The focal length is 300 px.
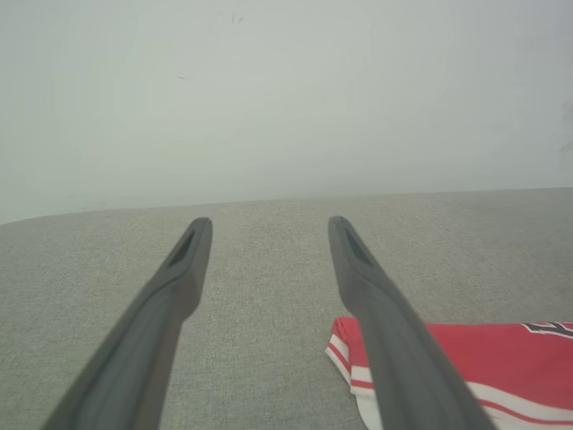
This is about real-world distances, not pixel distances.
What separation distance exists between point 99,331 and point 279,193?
45.7 centimetres

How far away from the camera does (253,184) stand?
0.637 metres

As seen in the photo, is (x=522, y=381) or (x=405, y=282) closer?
(x=522, y=381)

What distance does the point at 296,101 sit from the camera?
557mm

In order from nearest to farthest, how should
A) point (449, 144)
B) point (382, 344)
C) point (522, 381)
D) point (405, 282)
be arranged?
point (382, 344), point (522, 381), point (405, 282), point (449, 144)

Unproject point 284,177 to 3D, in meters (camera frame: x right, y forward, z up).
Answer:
(-0.004, 0.634, 0.083)

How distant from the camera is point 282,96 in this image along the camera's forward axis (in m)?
0.551

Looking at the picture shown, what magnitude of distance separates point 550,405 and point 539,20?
0.671 metres

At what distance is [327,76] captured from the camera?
0.541 meters

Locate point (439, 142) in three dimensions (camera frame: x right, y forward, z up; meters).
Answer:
(0.327, 0.630, 0.157)

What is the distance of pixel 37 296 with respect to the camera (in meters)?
0.274

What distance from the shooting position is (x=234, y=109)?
55.5 cm

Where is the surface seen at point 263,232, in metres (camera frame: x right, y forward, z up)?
(-0.029, 0.367, -0.021)

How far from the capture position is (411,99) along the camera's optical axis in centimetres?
57.9

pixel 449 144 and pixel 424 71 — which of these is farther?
pixel 449 144

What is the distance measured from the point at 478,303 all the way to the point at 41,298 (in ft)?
1.315

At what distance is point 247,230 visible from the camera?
0.373 m

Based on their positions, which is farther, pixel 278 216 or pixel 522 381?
pixel 278 216

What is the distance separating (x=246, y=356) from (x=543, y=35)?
76.2 cm

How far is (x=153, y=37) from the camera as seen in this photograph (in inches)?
18.94

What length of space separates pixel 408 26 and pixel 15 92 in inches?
28.31

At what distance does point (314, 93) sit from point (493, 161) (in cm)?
44.6

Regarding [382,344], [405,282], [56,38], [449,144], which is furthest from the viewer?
[449,144]
